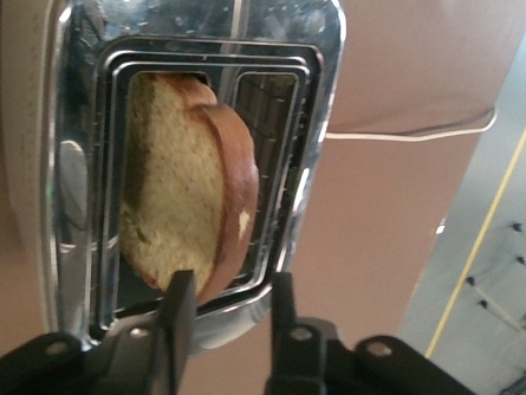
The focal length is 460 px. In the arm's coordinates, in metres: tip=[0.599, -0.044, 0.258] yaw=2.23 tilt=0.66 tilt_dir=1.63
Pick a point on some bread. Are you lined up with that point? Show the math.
Bread: pixel (190, 173)
Going straight down, the gripper lands at: (158, 201)
Error right in the image ≈ 0.010 m
Error up in the image ≈ 0.020 m
Image right, in the arm's axes = (cos(yaw), sin(yaw)) = (cos(2.23), sin(2.23)) = (-0.612, 0.790)
Image up, in the arm's axes = (-sin(yaw), cos(yaw)) = (-0.790, -0.612)
Move = error right · image right + error up · image up = 0.010 · (-0.612, 0.790) + 0.020 · (-0.790, -0.612) = (-0.022, -0.004) m
Goal = tip + move = (0.599, -0.044) + (-0.022, -0.004) = (0.577, -0.048) m
Distance to move = √((-0.022)² + (-0.004)²) = 0.022 m
Lined up (within 0.02 m)? 0.022 ≥ 0.02, so no
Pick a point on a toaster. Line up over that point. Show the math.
Toaster: pixel (110, 0)
Going straight down, the gripper lands at: (158, 201)
Error right in the image ≈ -0.006 m
Error up in the image ≈ 0.093 m
Image right, in the arm's axes = (cos(yaw), sin(yaw)) = (cos(2.23), sin(2.23)) = (-0.612, 0.790)
Image up, in the arm's axes = (-sin(yaw), cos(yaw)) = (-0.790, -0.612)
Move = error right · image right + error up · image up = -0.006 · (-0.612, 0.790) + 0.093 · (-0.790, -0.612) = (-0.070, -0.062) m
Goal = tip + move = (0.599, -0.044) + (-0.070, -0.062) = (0.529, -0.106) m
Distance to move = √((-0.070)² + (-0.062)²) = 0.094 m
Lined up before moving (within 0.02 m)? 0.094 ≥ 0.02, so no
